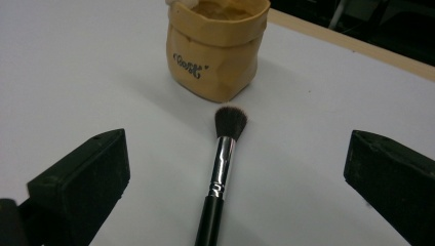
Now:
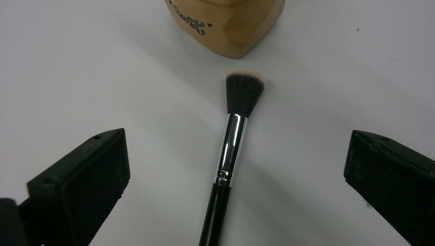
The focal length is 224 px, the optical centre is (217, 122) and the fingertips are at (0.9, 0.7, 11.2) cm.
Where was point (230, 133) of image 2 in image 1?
[222, 151]
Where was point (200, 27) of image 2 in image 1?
[197, 70]
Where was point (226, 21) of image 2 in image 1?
[220, 62]
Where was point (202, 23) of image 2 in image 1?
[200, 66]
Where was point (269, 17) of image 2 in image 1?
[248, 71]
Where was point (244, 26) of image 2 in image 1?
[233, 69]
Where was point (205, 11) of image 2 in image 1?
[205, 54]
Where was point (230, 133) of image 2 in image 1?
[221, 151]
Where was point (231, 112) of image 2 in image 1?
[221, 136]
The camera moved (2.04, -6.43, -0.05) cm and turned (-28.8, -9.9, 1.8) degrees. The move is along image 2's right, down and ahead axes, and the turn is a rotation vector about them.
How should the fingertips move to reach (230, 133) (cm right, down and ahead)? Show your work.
Same point in image 1: (222, 151)
Lens distortion: small
With the camera's turn undone = (222, 151) rotated by (28.8, 9.9, -1.8) degrees = (263, 32)
Shift in y = 32 - 133 = -101 px
Pixels from centre = 32 - 122 = -90 px
Depth = (focal length × move down - pixels from centre × move ahead) / shift = (224 × (-6.43) - (-90) × (-0.05)) / (-101) = (-1440.32 - 4.5) / (-101) = -1444.82 / (-101) = 14.3 cm
Right of the camera = (x - centre x) × depth / focal length = (230 - 217) × 14.3 / 224 = 0.8 cm
Down from the camera = (y - centre y) × depth / focal length = (133 - 122) × 14.3 / 224 = 0.7 cm
Offset = (right, down, depth) - fingertips = (0.8, 0.7, 14.3) - (0.9, 0.7, 11.2) = (-0.1, 0.0, 3.1) cm
Between the fingers? no
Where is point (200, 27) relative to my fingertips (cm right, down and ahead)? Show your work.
Same point in image 1: (197, 70)
Lens distortion: small
With the camera's turn undone = (197, 70) rotated by (28.8, 9.9, -1.8) degrees = (232, -79)
Shift in y = -79 - 27 = -106 px
Pixels from centre = -79 - 122 = -201 px
Depth = (focal length × move down - pixels from centre × move ahead) / shift = (224 × (-6.43) - (-201) × (-0.05)) / (-106) = (-1440.32 - 10.05) / (-106) = -1450.37 / (-106) = 13.7 cm
Right of the camera = (x - centre x) × depth / focal length = (200 - 217) × 13.7 / 224 = -1.0 cm
Down from the camera = (y - centre y) × depth / focal length = (27 - 122) × 13.7 / 224 = -5.8 cm
Offset = (right, down, depth) - fingertips = (-1.0, -5.8, 13.7) - (0.9, 0.7, 11.2) = (-1.9, -6.5, 2.5) cm
Between the fingers? no
